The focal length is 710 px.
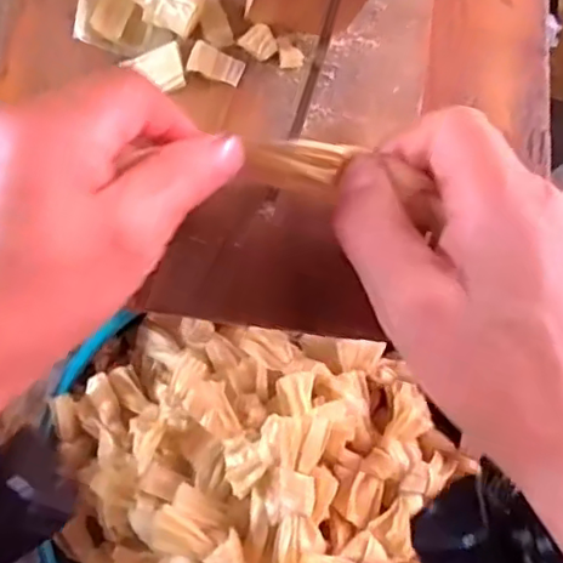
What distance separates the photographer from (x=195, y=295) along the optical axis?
0.261 metres

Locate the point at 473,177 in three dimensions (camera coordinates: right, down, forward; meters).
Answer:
(0.057, -0.031, 0.217)

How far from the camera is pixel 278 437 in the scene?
0.372 m

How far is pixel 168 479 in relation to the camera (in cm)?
39.7

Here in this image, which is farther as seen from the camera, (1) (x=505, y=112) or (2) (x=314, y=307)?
(1) (x=505, y=112)

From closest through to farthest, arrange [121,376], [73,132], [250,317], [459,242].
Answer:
[73,132] → [459,242] → [250,317] → [121,376]

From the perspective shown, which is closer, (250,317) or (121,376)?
(250,317)

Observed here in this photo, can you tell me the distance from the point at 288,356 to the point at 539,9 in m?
0.217

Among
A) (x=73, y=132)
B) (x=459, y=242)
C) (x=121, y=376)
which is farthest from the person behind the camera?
(x=121, y=376)

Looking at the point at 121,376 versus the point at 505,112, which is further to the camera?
the point at 121,376

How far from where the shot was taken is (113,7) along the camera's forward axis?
278mm

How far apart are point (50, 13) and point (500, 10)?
0.625ft

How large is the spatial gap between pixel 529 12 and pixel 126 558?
0.345 meters

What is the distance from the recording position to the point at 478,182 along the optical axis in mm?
215

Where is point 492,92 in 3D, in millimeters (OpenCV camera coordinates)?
(87, -79, 301)

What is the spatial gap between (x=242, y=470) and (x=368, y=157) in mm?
204

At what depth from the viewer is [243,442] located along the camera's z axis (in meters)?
0.388

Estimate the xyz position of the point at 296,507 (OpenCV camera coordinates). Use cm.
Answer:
(0.7, 11.4, 36.8)

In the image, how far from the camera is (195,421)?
15.41 inches

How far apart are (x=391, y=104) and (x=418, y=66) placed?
2.1 centimetres

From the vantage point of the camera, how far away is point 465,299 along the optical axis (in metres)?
0.205

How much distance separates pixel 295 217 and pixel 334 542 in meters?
0.202

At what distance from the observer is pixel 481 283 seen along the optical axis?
0.680 feet
